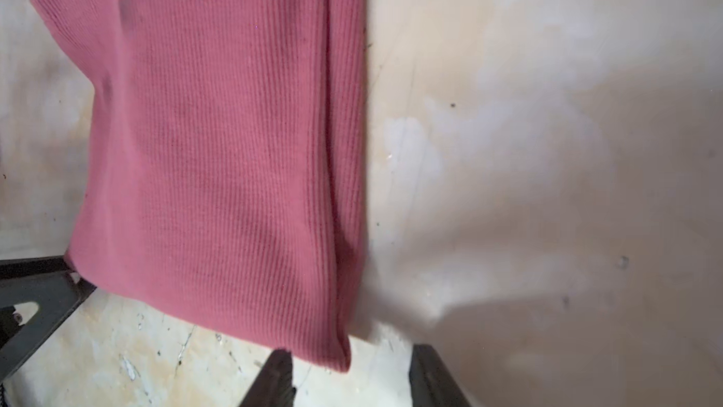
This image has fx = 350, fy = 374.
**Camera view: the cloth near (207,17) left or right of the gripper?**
It's left for the cloth near (207,17).

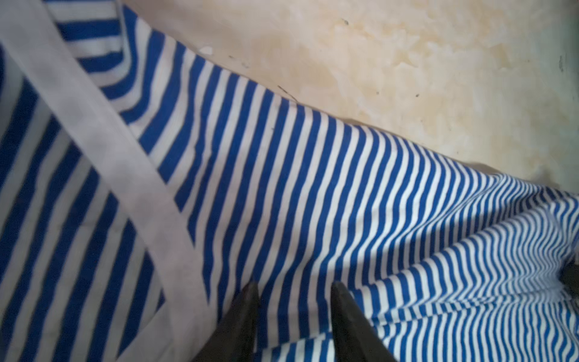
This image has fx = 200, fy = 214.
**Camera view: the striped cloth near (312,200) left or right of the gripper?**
It's right for the striped cloth near (312,200).

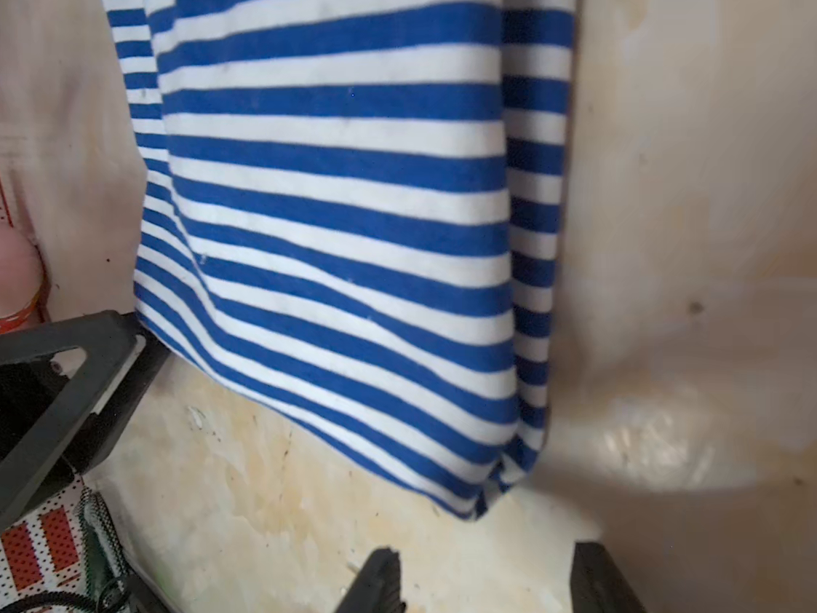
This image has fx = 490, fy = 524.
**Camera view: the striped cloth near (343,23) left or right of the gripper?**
It's left for the striped cloth near (343,23).

